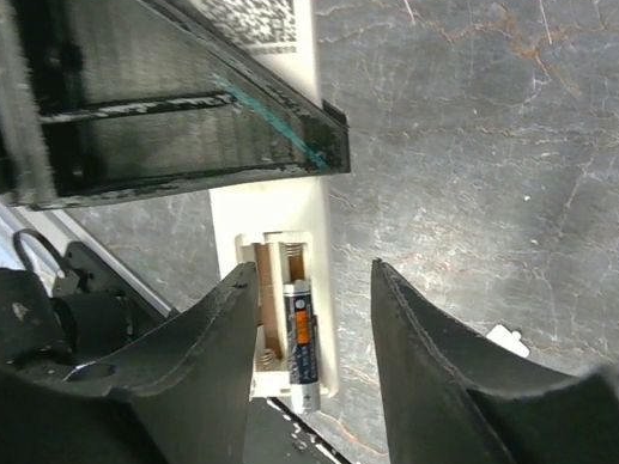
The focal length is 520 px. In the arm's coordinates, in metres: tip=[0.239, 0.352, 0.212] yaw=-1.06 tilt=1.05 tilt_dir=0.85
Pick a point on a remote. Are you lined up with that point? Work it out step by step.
Remote: at (271, 203)
Going straight down, the gripper lands at: (338, 271)
Offset right in the picture ≈ -0.014 m
Offset up in the picture ≈ 0.022 m
Picture right, in the arm's axes = (cos(yaw), sin(yaw)) = (cos(-1.06), sin(-1.06)) = (0.489, -0.872)
Picture up, in the arm's axes = (-sin(yaw), cos(yaw)) = (0.872, 0.489)
Move = offset right × picture right + offset up × picture up = -0.014 × (0.489, -0.872) + 0.022 × (0.872, 0.489) = (0.012, 0.023) m
New position = tip + move = (0.239, 0.352) + (0.012, 0.023) = (0.251, 0.375) m
Length of the move = √(0.012² + 0.023²) = 0.026 m
Lined up (within 0.02 m)? 0.026 ≥ 0.02, so no
